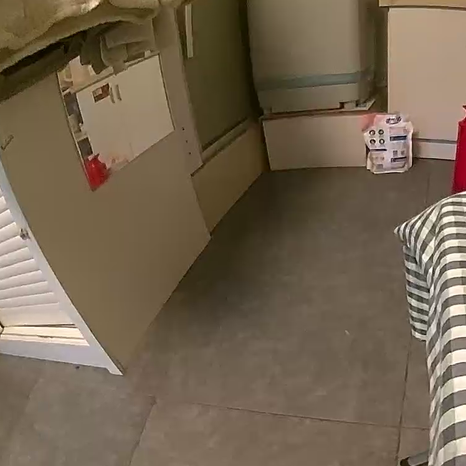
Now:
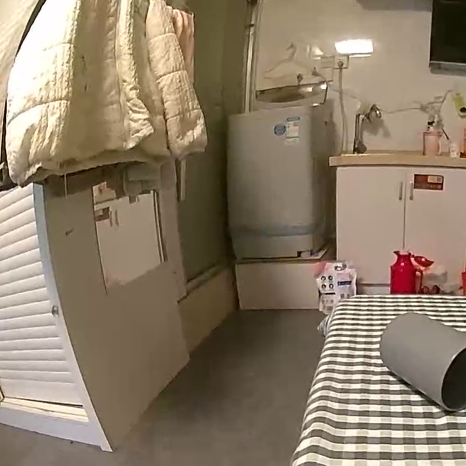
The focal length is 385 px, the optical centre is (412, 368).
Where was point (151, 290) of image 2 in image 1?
[153, 169]
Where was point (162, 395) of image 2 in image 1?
[177, 291]
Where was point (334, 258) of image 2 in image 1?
[385, 109]
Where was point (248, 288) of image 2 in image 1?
[280, 146]
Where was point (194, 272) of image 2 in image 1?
[211, 136]
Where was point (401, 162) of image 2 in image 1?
out of view
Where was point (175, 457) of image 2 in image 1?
[196, 378]
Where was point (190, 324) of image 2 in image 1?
[210, 197]
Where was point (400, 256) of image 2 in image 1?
out of view
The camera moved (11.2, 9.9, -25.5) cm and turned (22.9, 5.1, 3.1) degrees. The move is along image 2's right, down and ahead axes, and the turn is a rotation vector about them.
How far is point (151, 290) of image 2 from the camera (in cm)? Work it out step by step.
In image 1: (153, 169)
Lens distortion: too large to triangulate
Estimated depth ≈ 113.4 cm
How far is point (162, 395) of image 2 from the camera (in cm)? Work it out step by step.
In image 1: (177, 291)
Lens distortion: too large to triangulate
Estimated depth ≈ 120.5 cm
